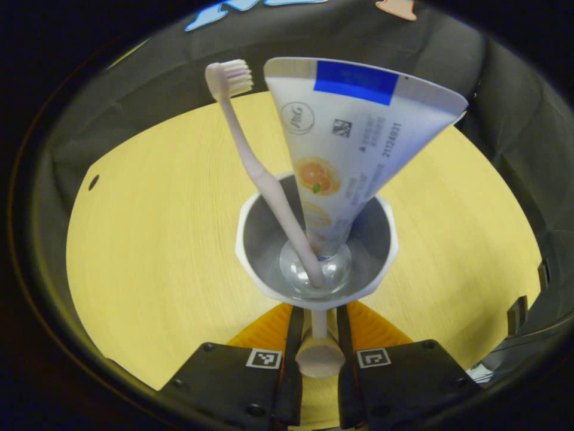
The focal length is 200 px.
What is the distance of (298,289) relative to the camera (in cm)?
13.6

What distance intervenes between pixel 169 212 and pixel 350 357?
0.930 ft

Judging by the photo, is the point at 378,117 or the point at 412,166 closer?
the point at 378,117

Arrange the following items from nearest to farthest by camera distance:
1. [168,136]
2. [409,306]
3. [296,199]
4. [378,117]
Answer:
[378,117] → [296,199] → [409,306] → [168,136]

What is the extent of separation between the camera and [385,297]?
0.164 metres

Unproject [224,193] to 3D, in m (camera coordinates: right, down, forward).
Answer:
(-0.087, -0.035, 0.253)

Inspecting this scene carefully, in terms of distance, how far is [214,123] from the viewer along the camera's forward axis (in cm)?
35.6

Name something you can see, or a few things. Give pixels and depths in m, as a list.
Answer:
- white toothpaste tube (351, 140): 0.046 m
- pale pink toothbrush (253, 164): 0.093 m
- white cup (255, 239): 0.109 m
- yellow desktop (158, 251): 0.214 m

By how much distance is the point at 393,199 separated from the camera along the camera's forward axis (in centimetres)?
22.4

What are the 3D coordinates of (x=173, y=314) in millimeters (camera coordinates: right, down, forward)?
(-143, 130, 171)

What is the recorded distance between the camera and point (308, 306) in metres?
0.077

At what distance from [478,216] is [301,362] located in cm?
34.9

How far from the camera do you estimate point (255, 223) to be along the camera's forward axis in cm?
10.8

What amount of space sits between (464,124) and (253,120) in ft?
2.513

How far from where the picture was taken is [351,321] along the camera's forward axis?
0.091 m

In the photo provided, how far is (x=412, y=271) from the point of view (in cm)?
17.4

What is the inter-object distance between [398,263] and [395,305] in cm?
5.4

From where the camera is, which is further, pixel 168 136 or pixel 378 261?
pixel 168 136
